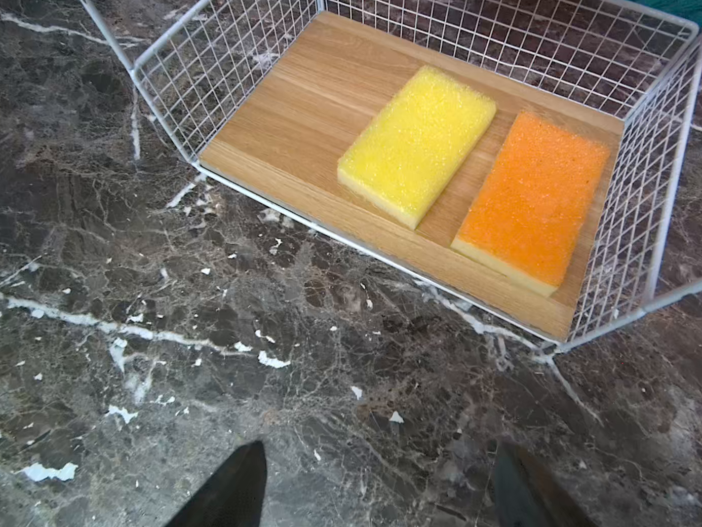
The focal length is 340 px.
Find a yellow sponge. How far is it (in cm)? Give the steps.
Position in the image: (399, 164)
Edge pixels: (378, 114), (456, 170)
Span in the image = sqrt((456 - 378)**2 + (170 - 114)**2) = 96 px
Real span ~ 7.1 cm
Depth = focal length * real span / span in the image = 340 * 7.1 / 96 = 25.1 cm
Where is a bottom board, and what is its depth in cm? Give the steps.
Position in the image: (278, 149)
Edge pixels: (268, 72), (595, 234)
Span in the image = sqrt((595 - 268)**2 + (234 - 72)**2) = 365 px
Real span ~ 29.1 cm
Depth = focal length * real span / span in the image = 340 * 29.1 / 365 = 27.1 cm
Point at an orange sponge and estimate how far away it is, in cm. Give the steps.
Position in the image: (528, 211)
Edge pixels: (487, 177), (581, 224)
Span in the image = sqrt((581 - 487)**2 + (224 - 177)**2) = 105 px
Real span ~ 6.7 cm
Depth = focal length * real span / span in the image = 340 * 6.7 / 105 = 21.7 cm
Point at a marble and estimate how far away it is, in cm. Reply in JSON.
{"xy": [89, 289], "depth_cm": 23.8}
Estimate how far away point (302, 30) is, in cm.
32.0
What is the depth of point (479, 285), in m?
0.229
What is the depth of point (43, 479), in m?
0.197
